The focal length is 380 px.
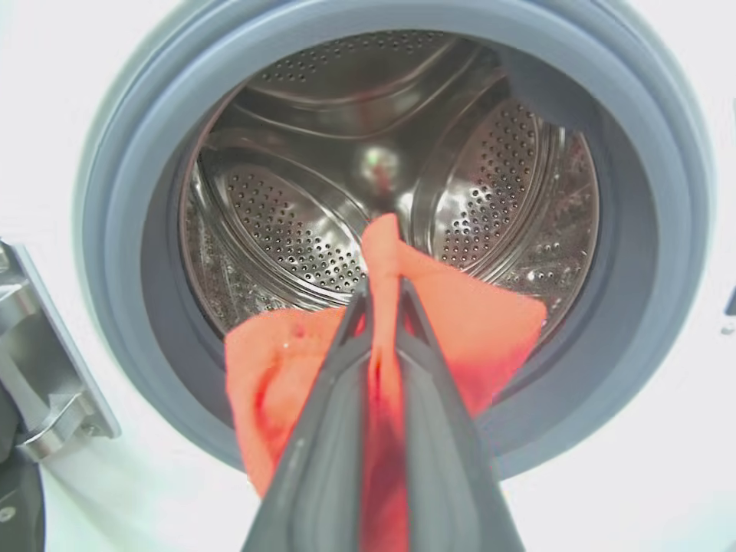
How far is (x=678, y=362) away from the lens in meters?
0.231

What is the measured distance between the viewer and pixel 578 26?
0.140 metres

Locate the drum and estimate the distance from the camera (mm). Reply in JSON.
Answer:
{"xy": [286, 222], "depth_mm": 618}

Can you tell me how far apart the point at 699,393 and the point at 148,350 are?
14.14 inches

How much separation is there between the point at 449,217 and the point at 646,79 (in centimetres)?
44.8

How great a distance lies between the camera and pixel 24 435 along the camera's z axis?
21.5cm

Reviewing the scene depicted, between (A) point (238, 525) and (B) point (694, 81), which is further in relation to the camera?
(A) point (238, 525)

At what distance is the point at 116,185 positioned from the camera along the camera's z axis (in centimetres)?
17.9

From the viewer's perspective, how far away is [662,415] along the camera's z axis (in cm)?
25.5

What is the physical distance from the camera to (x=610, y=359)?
0.238m

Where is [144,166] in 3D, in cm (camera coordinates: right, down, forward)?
(-10.2, -5.0, 17.5)

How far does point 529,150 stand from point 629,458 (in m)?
0.437

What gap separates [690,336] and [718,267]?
4.9cm

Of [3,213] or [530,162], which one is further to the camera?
[530,162]

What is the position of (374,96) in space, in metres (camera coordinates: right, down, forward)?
(0.008, -0.240, 0.497)

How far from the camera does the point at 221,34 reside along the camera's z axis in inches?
5.84

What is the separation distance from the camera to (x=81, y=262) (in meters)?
0.201

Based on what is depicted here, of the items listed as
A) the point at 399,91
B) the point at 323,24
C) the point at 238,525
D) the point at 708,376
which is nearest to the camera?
the point at 323,24
